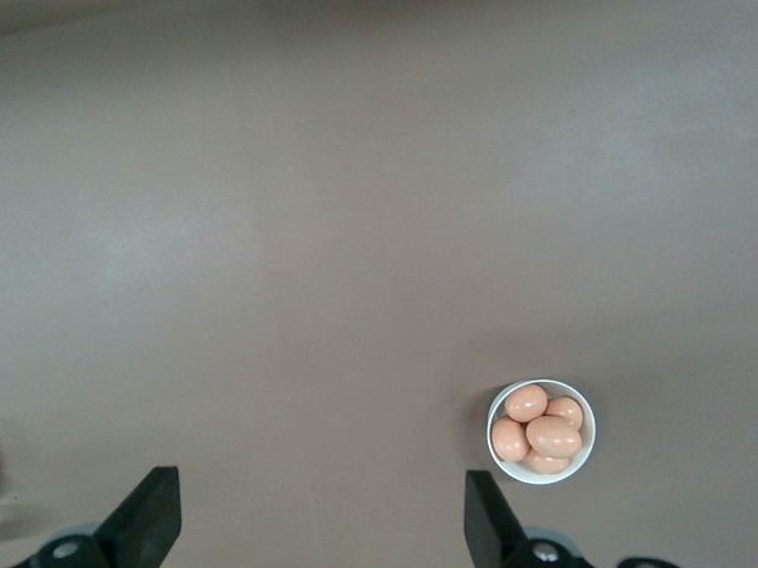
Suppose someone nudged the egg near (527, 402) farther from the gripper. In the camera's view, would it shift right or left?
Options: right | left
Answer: right
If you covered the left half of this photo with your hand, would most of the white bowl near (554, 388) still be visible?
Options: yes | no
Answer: yes
